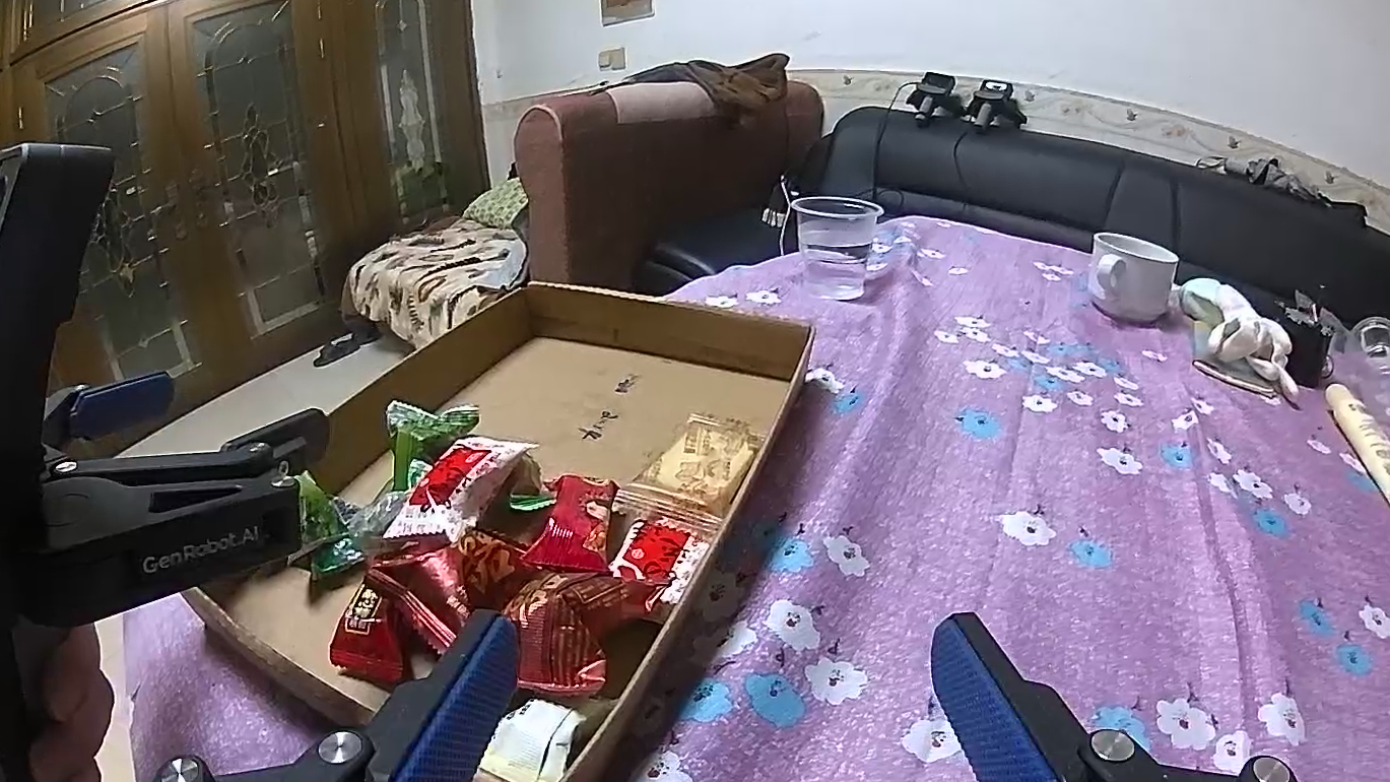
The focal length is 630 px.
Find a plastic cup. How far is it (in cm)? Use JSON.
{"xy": [832, 225], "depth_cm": 47.5}
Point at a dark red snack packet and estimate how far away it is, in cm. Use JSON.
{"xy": [560, 614], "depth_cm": 17.8}
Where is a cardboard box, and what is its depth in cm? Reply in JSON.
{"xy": [594, 377], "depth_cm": 37.1}
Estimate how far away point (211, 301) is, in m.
2.109
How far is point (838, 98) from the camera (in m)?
1.767
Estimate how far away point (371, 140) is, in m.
2.492
